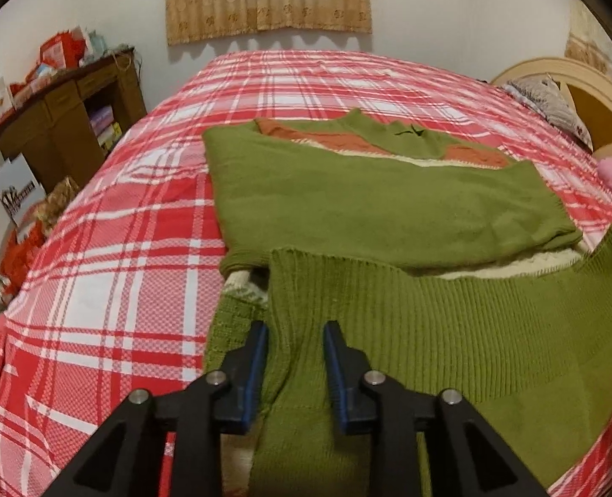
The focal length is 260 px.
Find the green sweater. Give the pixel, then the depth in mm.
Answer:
[369,211], 167 mm

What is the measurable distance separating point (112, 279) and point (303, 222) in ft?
0.432

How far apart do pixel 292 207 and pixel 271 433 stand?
0.124m

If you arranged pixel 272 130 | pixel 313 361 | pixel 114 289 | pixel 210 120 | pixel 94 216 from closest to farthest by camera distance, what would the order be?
pixel 313 361, pixel 114 289, pixel 94 216, pixel 272 130, pixel 210 120

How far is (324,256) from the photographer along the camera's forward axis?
132mm

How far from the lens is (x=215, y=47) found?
143.3 cm

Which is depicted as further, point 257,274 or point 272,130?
point 272,130

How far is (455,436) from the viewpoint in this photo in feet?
0.157

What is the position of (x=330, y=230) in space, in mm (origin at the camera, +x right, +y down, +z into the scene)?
(14, -11, 150)

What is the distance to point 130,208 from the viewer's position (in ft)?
0.587

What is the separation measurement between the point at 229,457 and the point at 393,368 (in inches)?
3.33

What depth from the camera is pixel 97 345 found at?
108 millimetres

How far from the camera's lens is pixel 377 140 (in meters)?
0.268

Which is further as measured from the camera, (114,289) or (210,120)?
(210,120)

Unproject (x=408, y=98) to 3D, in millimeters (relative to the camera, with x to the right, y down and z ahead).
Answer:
(210, -306, 433)

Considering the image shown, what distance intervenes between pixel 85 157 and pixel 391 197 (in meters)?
1.576

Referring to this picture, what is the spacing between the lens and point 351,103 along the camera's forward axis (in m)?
0.370

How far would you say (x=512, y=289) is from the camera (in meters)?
0.139
